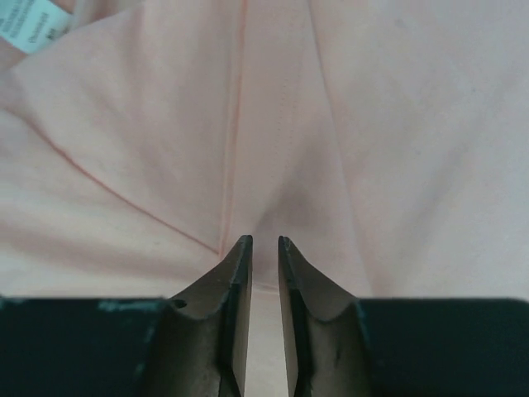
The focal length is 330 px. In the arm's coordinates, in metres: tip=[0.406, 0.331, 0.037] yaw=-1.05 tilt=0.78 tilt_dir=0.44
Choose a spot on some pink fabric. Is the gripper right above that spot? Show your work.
Pink fabric: at (353, 128)
Going straight down, the gripper lands at: (261, 236)
Gap right in the picture: about 0.048 m
Gap up in the picture: about 0.055 m
Picture right, in the arm's axes = (cos(yaw), sin(yaw)) = (cos(-1.05), sin(-1.05)) = (0.498, -0.867)
Picture up, in the arm's axes = (-sin(yaw), cos(yaw)) = (0.867, 0.498)
Move = gap right * picture right + gap up * picture up = 0.048 * (0.498, -0.867) + 0.055 * (0.867, 0.498) = (0.072, -0.014) m
Target = tip + move = (0.406, 0.331) + (0.072, -0.014) = (0.478, 0.317) m
Length of the move = sqrt(0.072^2 + (-0.014)^2) = 0.073 m
Lined up (within 0.02 m)? 0.073 >= 0.02, so no
